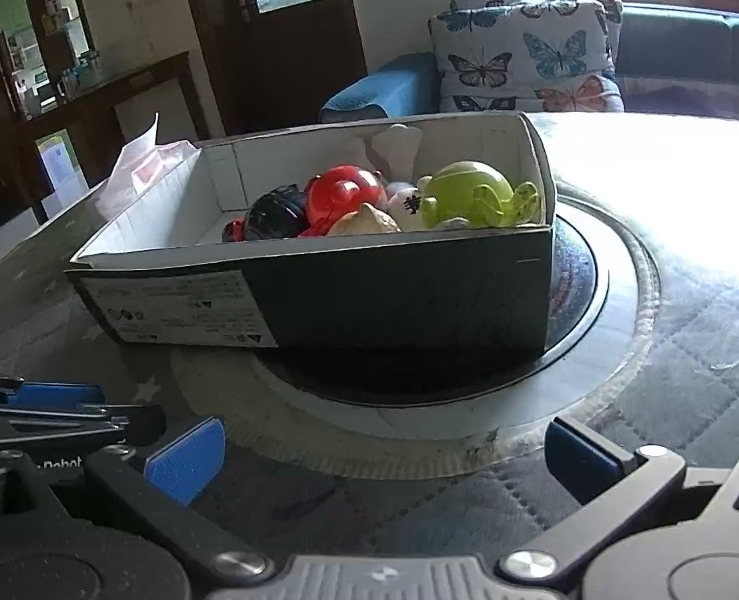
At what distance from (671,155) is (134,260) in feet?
1.501

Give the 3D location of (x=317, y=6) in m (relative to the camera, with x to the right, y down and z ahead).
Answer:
(-0.257, -1.409, 2.082)

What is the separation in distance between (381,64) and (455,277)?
2.000 meters

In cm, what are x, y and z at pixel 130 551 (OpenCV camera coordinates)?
(-3.2, 3.4, 5.5)

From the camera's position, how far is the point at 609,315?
0.253 meters

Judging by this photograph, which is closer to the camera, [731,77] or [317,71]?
[731,77]

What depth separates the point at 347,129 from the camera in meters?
0.384

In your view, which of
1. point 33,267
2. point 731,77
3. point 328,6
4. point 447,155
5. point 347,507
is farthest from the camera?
point 328,6

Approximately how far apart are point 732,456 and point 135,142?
551 millimetres

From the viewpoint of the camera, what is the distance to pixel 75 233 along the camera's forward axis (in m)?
0.551

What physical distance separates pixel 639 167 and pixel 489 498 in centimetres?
34.6

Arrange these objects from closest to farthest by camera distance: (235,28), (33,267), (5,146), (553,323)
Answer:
1. (553,323)
2. (33,267)
3. (235,28)
4. (5,146)

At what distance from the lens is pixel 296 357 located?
0.899ft

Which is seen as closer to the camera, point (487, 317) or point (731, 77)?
point (487, 317)

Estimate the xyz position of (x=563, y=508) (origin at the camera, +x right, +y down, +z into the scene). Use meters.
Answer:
(0.073, 0.080, 0.167)

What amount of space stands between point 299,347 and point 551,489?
153mm

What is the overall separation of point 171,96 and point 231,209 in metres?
2.383

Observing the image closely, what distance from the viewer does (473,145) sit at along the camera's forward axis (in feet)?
1.217

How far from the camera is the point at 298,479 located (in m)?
0.206

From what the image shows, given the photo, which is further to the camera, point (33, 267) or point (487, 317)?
point (33, 267)

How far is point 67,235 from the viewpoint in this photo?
55.4 cm

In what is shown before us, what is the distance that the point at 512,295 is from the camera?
22.5 centimetres

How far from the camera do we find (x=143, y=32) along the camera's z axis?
2.210m
